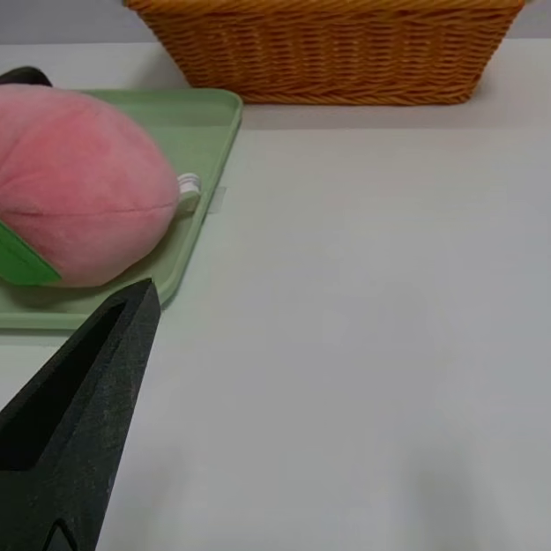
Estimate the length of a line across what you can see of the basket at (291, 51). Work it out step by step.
Physical size ≈ 23.5 cm
Edge pixels: (168, 52), (493, 52)
Apparent size = 493 − 168 = 325 px
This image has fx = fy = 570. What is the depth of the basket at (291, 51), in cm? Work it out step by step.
Depth = focal length × physical size / apparent size = 570 × 23.5 / 325 = 41.2 cm
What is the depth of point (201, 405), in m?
0.234
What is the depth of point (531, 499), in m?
0.200
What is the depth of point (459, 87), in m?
0.427
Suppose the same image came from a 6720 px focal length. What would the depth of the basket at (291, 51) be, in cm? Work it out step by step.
Depth = focal length × physical size / apparent size = 6720 × 23.5 / 325 = 485.9 cm
